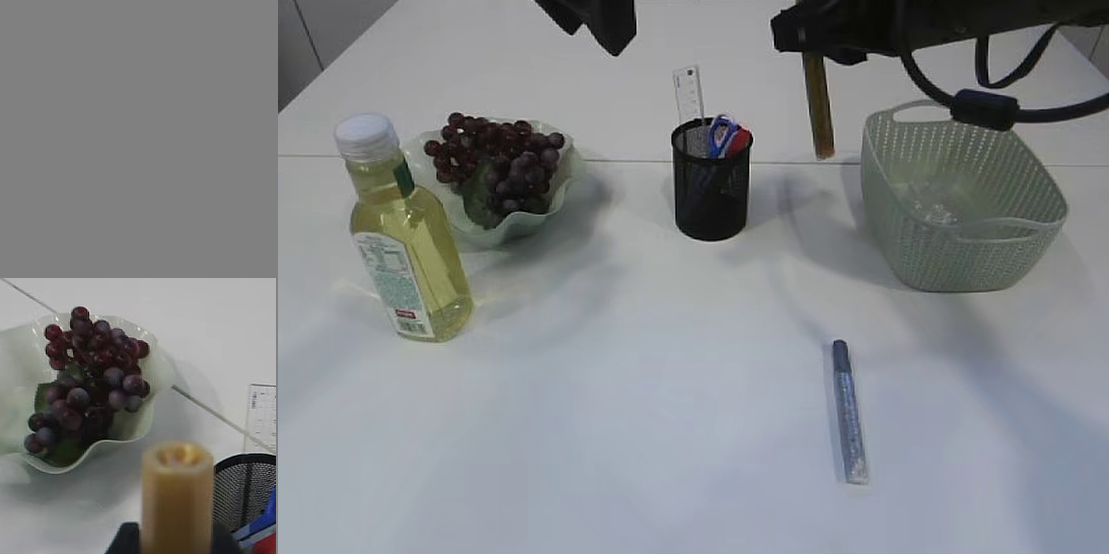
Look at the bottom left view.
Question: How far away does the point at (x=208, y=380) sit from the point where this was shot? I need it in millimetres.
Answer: 542 mm

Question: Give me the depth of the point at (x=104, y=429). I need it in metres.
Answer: 0.466 m

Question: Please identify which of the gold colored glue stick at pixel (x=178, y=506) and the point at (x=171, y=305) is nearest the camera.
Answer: the gold colored glue stick at pixel (x=178, y=506)

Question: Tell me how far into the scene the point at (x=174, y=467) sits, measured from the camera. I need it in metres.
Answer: 0.089 m

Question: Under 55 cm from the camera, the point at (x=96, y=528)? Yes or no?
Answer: yes

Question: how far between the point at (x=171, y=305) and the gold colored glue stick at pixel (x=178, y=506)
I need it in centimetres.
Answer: 59.1 cm

